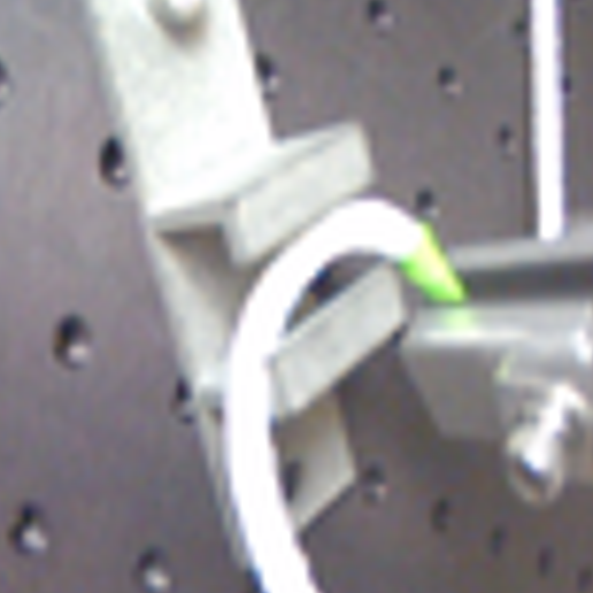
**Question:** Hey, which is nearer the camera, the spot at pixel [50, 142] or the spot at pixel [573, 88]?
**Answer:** the spot at pixel [50, 142]

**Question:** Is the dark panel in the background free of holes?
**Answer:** No, the panel has many small holes in it.

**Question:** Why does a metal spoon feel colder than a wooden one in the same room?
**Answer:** Metal conducts heat away from your hand faster than wood does.

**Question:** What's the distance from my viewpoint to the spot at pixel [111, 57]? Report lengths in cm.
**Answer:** 13.1 cm

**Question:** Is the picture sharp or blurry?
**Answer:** Blurry

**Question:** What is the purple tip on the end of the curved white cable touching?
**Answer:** The tip is green, and it meets a grey metal part.

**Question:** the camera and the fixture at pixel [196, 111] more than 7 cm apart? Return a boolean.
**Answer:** true

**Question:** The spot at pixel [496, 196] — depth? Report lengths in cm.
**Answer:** 20.0 cm

